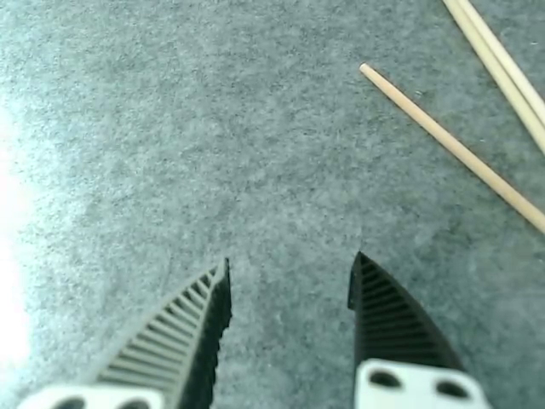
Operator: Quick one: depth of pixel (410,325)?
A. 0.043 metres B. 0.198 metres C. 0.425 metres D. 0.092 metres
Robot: D
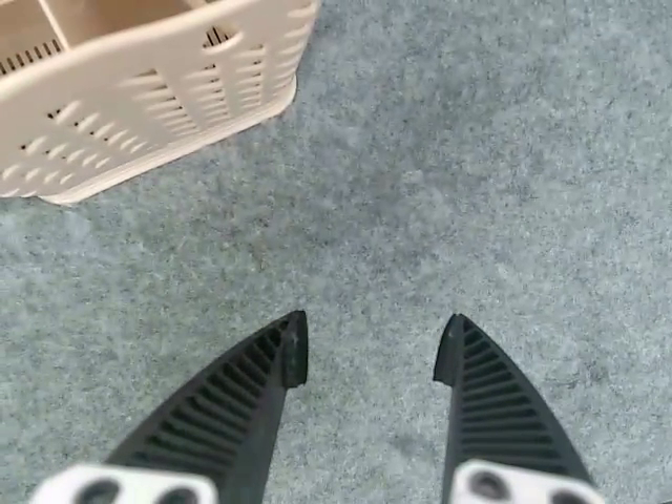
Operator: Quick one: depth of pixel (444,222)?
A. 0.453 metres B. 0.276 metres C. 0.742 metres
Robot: B
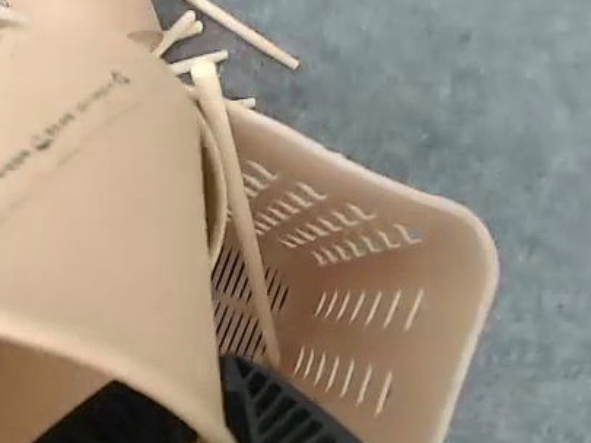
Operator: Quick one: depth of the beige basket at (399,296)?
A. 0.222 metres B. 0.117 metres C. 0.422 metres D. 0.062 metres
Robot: A
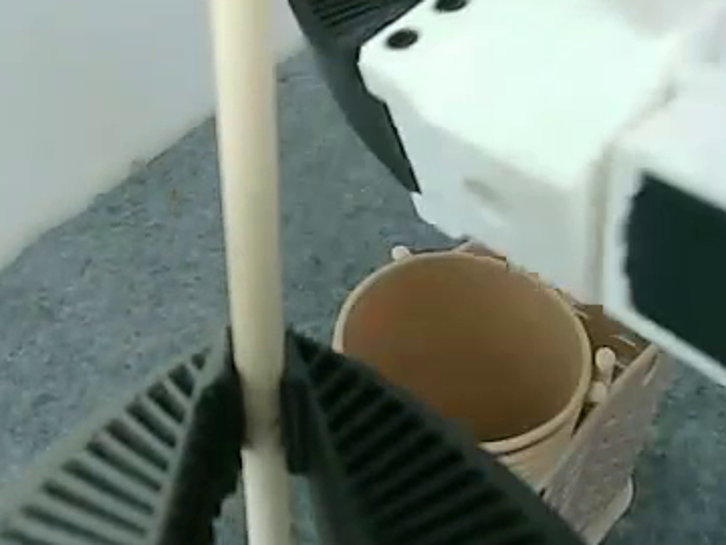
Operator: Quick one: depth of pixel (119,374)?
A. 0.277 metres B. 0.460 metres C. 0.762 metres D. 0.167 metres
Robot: B
